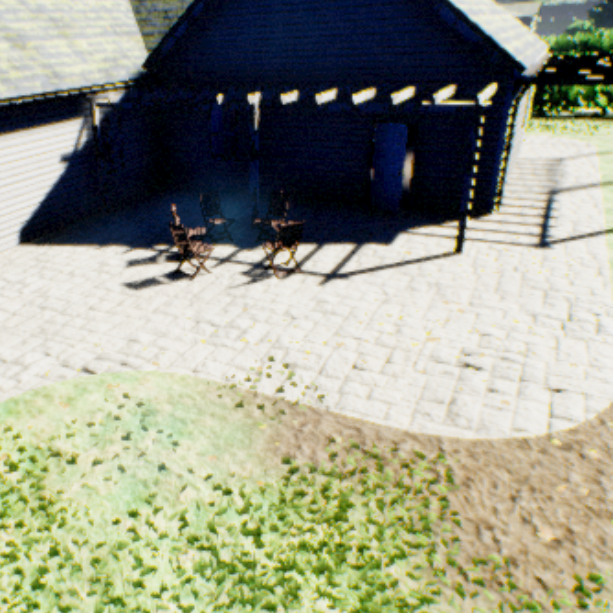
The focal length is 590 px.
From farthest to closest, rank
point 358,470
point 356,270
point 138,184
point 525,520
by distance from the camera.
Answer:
1. point 138,184
2. point 356,270
3. point 358,470
4. point 525,520

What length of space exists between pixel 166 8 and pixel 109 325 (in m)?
13.6

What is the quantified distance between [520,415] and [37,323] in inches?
302

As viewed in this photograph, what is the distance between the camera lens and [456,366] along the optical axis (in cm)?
905

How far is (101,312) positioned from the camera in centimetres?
1028

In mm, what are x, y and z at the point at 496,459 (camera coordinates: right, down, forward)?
(2066, 1742, 7172)

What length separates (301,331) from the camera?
989cm

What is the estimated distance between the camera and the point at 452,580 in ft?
18.3

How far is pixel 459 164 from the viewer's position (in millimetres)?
15820

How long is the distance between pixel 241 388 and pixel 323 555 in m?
3.02

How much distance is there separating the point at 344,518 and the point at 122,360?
438 centimetres

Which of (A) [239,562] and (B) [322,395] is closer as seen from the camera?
(A) [239,562]

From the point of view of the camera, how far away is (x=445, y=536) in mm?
6039

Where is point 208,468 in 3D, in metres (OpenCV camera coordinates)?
(-1.16, 1.88, 6.66)

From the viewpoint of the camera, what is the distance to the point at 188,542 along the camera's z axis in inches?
223

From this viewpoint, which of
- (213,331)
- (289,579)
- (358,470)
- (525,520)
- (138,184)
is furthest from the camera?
(138,184)

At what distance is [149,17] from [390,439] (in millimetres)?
17130

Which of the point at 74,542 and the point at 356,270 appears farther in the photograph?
the point at 356,270

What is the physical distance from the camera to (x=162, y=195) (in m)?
18.1

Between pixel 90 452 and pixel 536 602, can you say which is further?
pixel 90 452

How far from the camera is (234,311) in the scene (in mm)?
10512

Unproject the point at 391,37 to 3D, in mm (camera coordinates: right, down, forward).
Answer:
(1947, -6606, 15162)

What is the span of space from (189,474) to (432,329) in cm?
508
